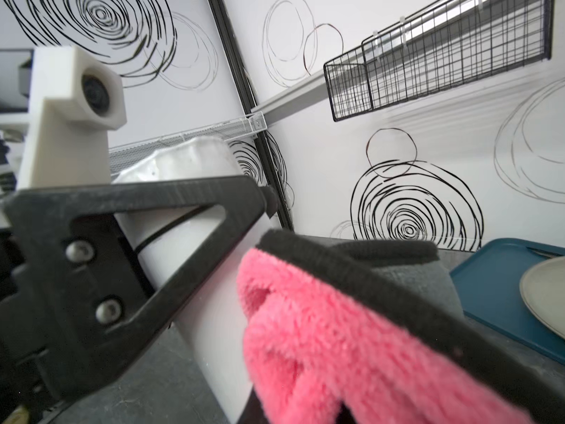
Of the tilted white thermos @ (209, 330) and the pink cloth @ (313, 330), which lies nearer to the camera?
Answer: the pink cloth
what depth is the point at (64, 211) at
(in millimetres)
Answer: about 82mm
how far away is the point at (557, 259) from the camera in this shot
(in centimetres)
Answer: about 33.7cm
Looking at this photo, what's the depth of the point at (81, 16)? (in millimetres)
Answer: about 540mm
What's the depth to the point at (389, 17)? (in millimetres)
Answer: about 447mm
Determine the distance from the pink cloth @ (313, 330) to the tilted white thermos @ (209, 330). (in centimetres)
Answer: about 6.6cm
